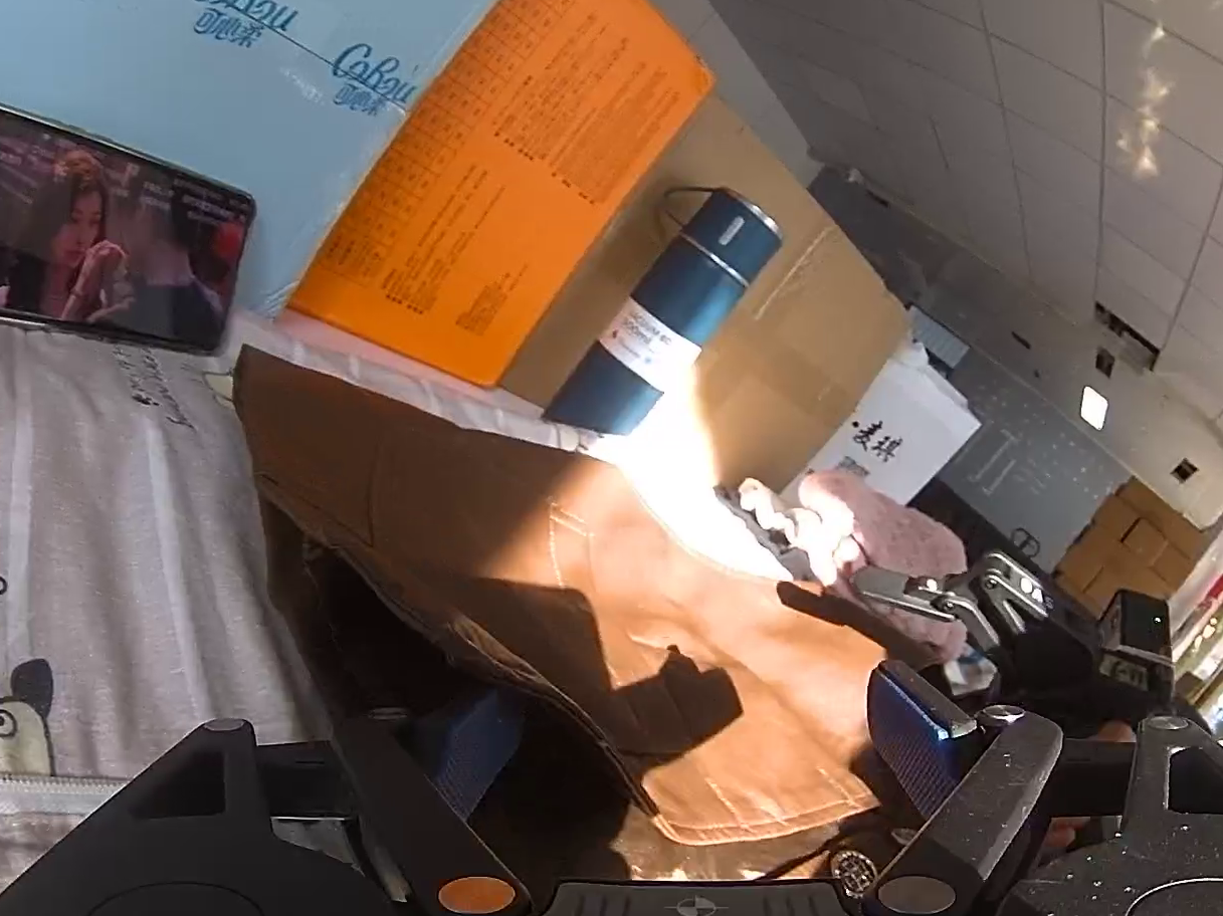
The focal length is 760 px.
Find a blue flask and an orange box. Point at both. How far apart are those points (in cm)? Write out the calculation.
Blue flask: pixel (676, 307), depth ≈ 52.1 cm
Orange box: pixel (571, 89), depth ≈ 43.4 cm
Difference across the image ≈ 14.7 cm
Depth difference = 52.1 - 43.4 = 8.7 cm
Distance = sqrt(difference across the image^2 + depth difference^2) = sqrt(14.7^2 + 8.7^2) = 17.1 cm
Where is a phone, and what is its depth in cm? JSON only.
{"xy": [95, 239], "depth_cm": 21.1}
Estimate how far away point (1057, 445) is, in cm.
576.2
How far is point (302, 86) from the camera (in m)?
0.267
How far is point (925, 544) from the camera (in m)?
0.687
